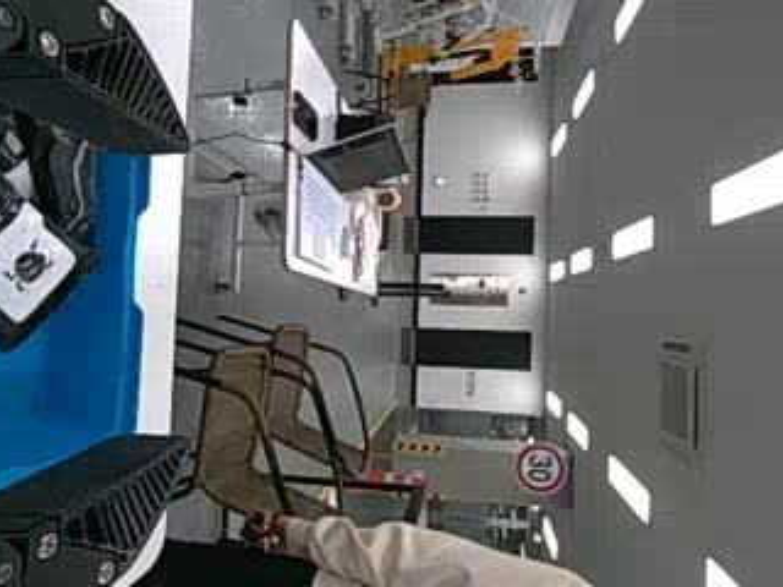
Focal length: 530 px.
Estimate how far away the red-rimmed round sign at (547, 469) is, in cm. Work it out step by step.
Actual size ≈ 47.0 cm
Edges: (515, 469), (568, 469)
Size in the image = 568 - 515 = 53 px
Depth = focal length × actual size / size in the image = 530 × 47.0 / 53 = 470.0 cm
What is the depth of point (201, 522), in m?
2.330
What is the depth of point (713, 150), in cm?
363.6
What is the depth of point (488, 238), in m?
8.114
